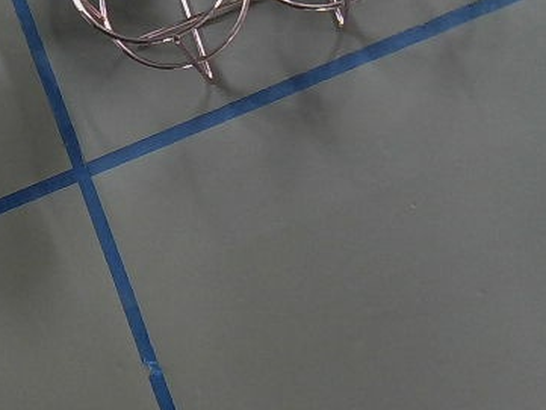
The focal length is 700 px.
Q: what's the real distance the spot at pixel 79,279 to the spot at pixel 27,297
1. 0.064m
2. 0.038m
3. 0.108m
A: 2
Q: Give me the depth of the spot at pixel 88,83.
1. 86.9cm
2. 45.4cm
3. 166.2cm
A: 2
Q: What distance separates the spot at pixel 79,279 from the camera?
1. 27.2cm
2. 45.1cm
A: 2
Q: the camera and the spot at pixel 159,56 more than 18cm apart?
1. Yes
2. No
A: 1
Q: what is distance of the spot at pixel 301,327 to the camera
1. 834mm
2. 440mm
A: 2
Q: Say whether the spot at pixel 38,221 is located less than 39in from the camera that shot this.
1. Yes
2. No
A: 1
